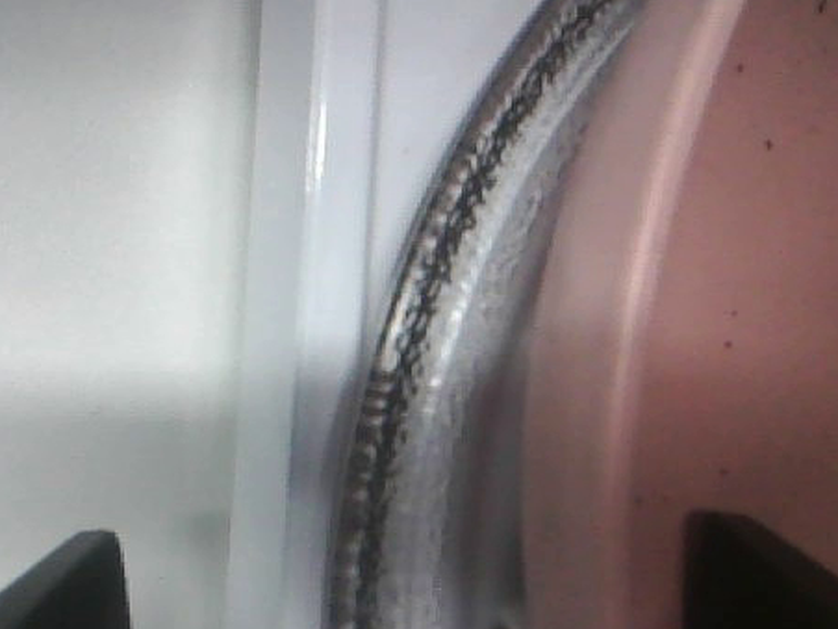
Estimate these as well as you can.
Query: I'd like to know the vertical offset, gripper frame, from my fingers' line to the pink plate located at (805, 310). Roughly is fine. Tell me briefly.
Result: Estimate: 3 centimetres up.
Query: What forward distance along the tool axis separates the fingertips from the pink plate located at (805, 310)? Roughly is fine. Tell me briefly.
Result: The pink plate located at (805, 310): 2 centimetres.
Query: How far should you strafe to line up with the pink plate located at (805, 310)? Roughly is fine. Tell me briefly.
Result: About 6 centimetres right.
